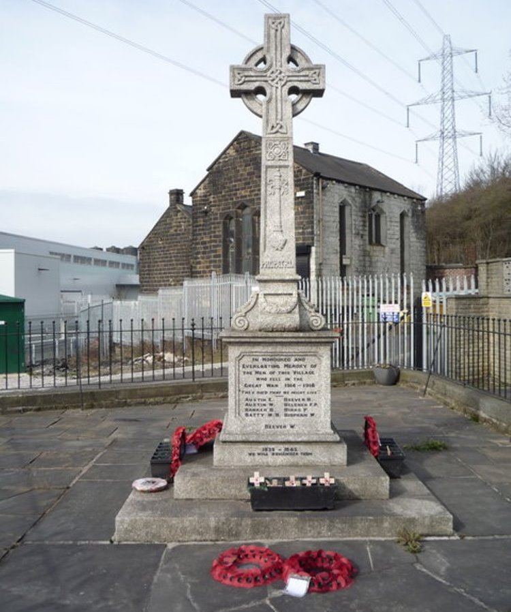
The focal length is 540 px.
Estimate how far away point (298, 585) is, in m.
3.37
